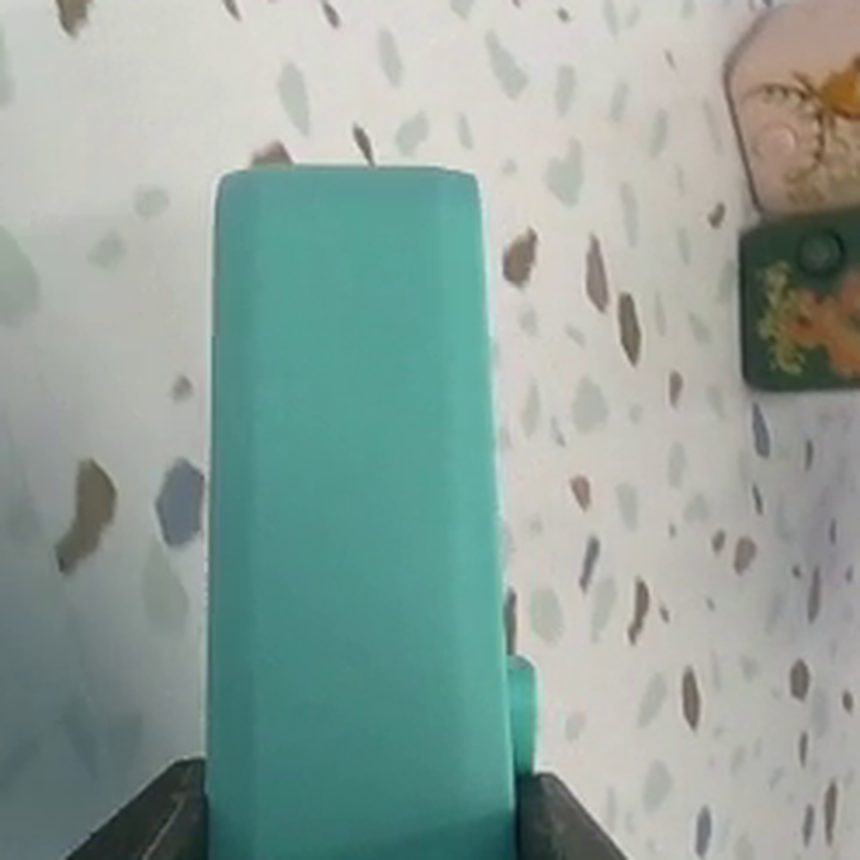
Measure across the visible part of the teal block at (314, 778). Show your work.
Actual size ≈ 2.9 cm
Endpoints: (206, 778), (511, 778)
Apparent size = 511 − 206 = 305 px
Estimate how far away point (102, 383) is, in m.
0.23
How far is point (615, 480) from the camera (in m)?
0.38
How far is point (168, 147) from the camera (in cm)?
23.8
